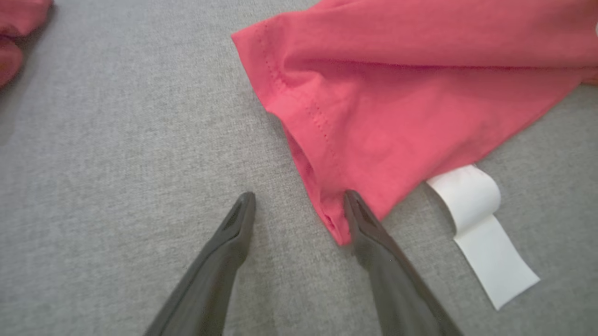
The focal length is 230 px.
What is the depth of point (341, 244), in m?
0.097
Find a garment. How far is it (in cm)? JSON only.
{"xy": [399, 83], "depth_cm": 11.9}
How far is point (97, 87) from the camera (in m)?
0.128
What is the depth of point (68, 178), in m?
0.104
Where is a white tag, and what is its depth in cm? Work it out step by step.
Location: (466, 188)
Edge pixels: (455, 169), (515, 296)
Size in the image = sqrt((515 - 455)^2 + (296 - 169)^2) = 140 px
Real size ≈ 6.2 cm
Distance from the camera = focal length * real size / size in the image = 230 * 6.2 / 140 = 10.2 cm
